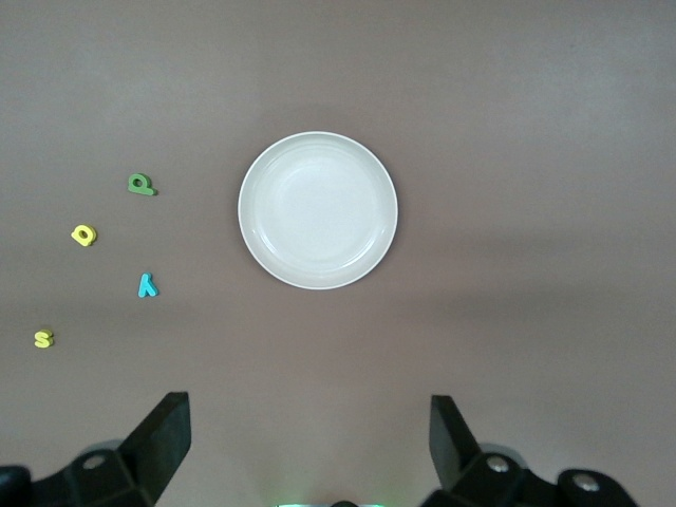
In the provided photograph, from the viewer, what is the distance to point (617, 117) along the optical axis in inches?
19.88

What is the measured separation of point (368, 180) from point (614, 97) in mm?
319

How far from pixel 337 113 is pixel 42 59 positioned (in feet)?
1.180

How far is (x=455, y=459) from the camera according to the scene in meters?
0.115

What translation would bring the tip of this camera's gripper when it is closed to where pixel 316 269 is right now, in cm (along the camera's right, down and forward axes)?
(-2.1, -4.0, 38.1)

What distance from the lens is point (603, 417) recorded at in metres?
0.611

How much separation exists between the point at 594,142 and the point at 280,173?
0.398 meters

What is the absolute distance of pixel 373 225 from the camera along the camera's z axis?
0.529 m

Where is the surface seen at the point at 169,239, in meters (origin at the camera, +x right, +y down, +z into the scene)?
(-0.228, -0.021, 0.542)

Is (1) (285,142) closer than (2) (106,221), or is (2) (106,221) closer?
(1) (285,142)

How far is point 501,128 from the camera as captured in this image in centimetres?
50.8

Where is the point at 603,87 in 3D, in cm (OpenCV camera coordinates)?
(32.2, -20.6, 49.6)

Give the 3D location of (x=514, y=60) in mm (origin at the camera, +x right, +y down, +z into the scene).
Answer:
(210, -235, 489)

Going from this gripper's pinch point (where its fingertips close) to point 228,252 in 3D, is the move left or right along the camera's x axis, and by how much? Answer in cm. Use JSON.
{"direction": "left", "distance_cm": 13.9}

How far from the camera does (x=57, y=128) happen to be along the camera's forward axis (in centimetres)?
50.6

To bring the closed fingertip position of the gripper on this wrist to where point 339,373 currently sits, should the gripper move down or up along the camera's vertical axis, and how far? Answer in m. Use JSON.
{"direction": "down", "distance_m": 0.112}

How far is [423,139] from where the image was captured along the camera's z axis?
0.511m

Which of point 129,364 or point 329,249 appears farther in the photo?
point 129,364

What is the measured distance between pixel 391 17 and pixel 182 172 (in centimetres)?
31.8

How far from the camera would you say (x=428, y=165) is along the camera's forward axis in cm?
51.9

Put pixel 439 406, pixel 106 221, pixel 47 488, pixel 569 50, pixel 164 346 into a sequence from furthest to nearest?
pixel 164 346
pixel 106 221
pixel 569 50
pixel 439 406
pixel 47 488

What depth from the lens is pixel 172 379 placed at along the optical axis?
1.956 feet

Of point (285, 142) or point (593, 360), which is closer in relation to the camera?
point (285, 142)

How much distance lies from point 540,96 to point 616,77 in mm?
93

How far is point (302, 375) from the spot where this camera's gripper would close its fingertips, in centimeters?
44.7

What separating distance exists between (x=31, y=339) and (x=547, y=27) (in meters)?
0.798

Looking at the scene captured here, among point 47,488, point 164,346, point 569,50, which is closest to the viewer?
point 47,488
